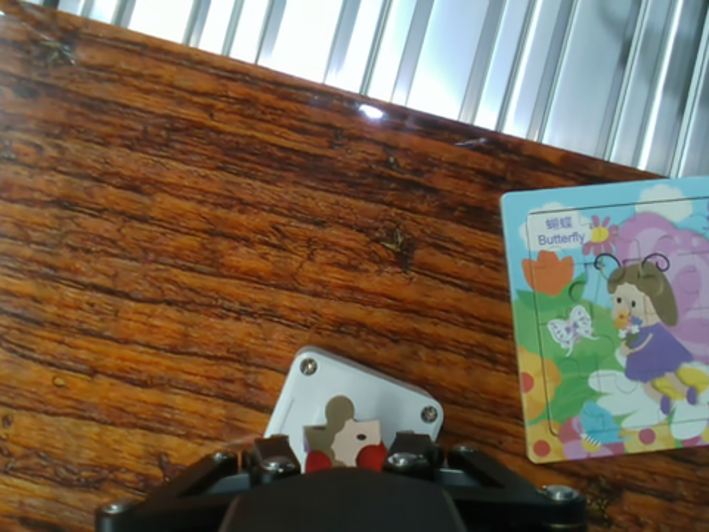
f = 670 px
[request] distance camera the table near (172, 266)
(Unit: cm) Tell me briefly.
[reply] About 36.0cm from the camera.
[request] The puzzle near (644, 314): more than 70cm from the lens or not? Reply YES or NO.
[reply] NO
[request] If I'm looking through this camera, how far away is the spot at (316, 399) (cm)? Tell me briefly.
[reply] About 29.3cm.
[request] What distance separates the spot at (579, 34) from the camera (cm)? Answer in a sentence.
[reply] That's 38.3cm.
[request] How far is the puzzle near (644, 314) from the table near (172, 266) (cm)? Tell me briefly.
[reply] Just about 26.0cm.
